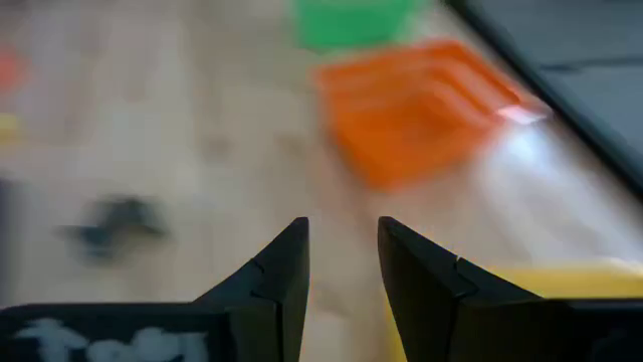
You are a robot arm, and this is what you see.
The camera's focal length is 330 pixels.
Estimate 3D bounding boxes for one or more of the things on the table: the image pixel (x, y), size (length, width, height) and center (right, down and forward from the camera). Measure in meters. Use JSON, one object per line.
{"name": "dark plastic object", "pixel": [122, 214], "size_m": [0.056, 0.042, 0.016], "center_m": [-0.152, 0.028, 0.238]}

